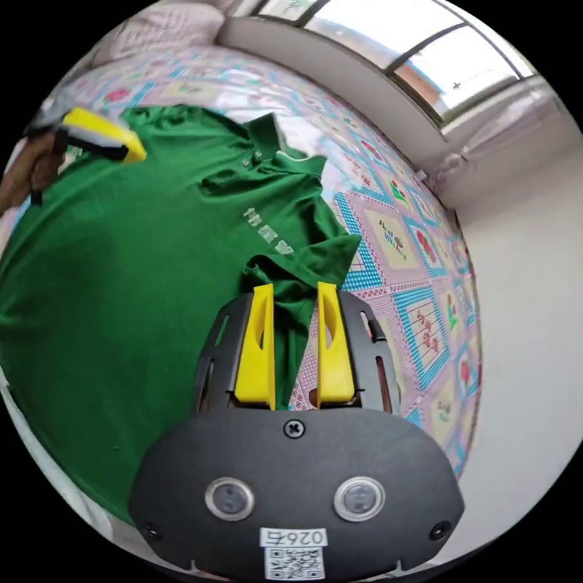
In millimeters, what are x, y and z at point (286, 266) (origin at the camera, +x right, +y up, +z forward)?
(-7, 33, 242)

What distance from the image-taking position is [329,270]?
275mm

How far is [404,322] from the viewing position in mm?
355

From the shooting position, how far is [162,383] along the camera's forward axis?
0.493 ft

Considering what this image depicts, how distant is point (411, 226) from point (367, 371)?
2.289ft

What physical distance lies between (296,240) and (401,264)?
31.6 centimetres

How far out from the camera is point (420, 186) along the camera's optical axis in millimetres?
924

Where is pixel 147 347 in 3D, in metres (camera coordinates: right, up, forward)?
(-0.154, -0.059, 0.153)

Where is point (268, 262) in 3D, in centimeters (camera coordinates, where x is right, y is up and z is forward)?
(-3.1, 3.8, 24.0)

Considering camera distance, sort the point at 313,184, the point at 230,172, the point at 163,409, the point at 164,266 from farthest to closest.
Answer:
the point at 313,184
the point at 230,172
the point at 164,266
the point at 163,409

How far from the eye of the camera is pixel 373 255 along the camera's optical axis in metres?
0.377

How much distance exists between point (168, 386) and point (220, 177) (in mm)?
288

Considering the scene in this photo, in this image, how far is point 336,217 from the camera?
0.361 meters

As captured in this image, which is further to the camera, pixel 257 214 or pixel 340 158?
pixel 340 158

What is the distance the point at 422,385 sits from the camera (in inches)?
12.85

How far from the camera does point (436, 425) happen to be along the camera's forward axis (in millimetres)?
312

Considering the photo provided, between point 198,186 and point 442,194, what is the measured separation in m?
1.751

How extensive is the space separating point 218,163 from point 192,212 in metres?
0.123

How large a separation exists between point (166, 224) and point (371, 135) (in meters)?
1.266

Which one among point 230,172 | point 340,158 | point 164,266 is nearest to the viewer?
point 164,266

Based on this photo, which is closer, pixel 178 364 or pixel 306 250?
pixel 178 364

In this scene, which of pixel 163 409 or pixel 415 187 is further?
pixel 415 187

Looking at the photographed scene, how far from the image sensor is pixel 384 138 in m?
0.972
